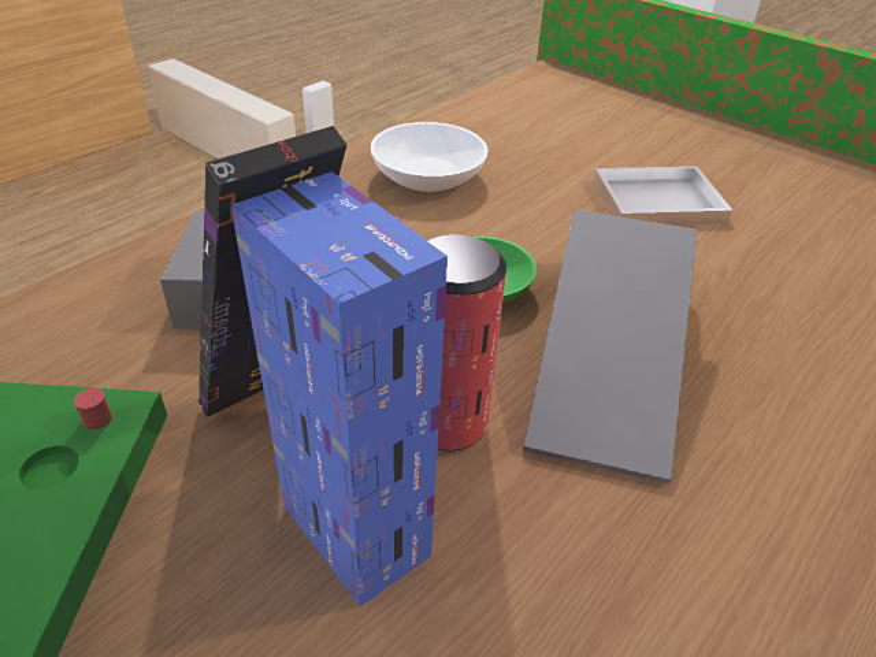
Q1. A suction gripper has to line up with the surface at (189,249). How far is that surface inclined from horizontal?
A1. 0 deg

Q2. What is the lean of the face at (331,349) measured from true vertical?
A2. 0 deg

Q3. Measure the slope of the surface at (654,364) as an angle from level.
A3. 20 deg

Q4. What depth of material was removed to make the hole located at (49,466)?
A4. 0.7cm

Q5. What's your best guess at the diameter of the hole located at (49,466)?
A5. 3.1cm

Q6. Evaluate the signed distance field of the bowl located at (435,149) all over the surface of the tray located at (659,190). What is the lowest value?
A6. 11.3cm

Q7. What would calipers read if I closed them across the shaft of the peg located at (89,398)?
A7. 1.7cm

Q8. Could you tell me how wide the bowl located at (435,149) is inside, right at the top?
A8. 11.0cm

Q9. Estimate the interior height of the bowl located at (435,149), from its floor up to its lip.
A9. 2.8cm

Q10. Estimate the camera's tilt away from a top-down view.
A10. 49 deg

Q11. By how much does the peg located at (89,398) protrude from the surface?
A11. 1.9cm

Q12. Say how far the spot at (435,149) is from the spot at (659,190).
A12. 23.3cm

